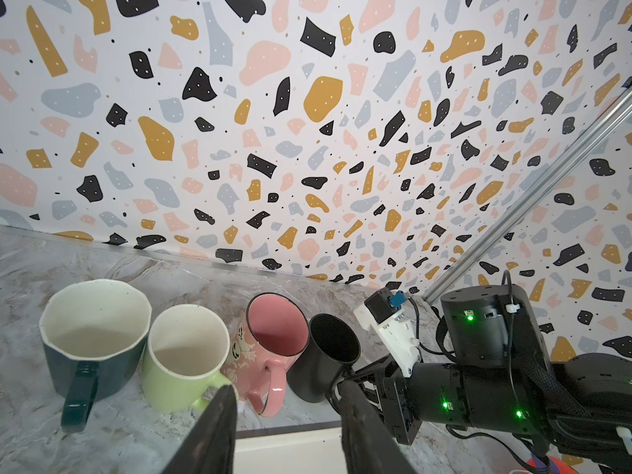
> For someone standing across from the camera and looking straight back at it, is the pink mug to the right or left of the handle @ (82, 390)?
Left.
> If the wrist rolled 180 degrees so the camera is upside down, would the handle show up to the right or left of the pink mug?
Right.
> If both were the same real size, which would look smaller in the photo: the handle or the pink mug?
The pink mug.
> Suppose a lens blur is added that grows stronger with distance from the camera. Which of the pink mug or the handle would be more blurred?
The pink mug.
